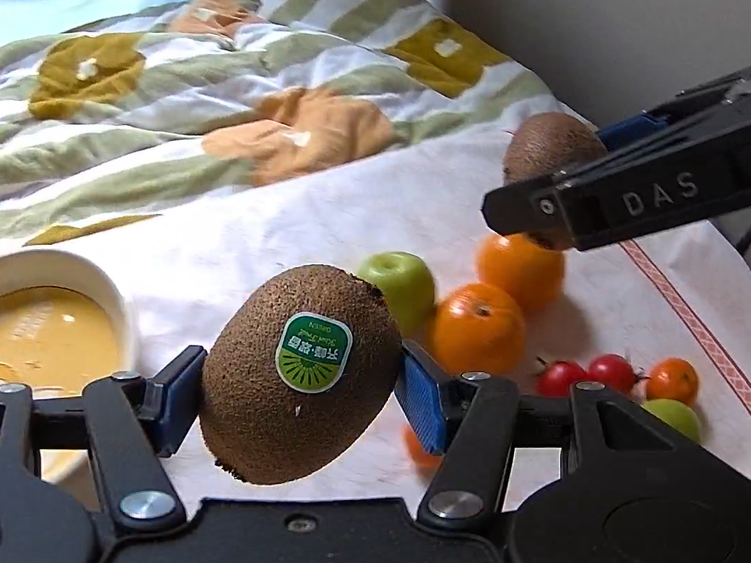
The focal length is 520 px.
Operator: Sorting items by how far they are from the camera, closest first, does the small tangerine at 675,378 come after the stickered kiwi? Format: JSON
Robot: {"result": "yes"}
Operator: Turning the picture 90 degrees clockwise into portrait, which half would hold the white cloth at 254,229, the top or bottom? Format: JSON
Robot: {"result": "top"}
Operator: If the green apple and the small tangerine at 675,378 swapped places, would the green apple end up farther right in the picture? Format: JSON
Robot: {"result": "yes"}
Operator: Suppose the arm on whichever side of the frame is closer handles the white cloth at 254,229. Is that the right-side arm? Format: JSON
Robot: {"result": "no"}
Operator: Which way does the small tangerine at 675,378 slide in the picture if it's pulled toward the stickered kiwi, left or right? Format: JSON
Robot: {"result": "left"}
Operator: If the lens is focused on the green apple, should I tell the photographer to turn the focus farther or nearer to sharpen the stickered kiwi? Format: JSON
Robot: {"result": "nearer"}
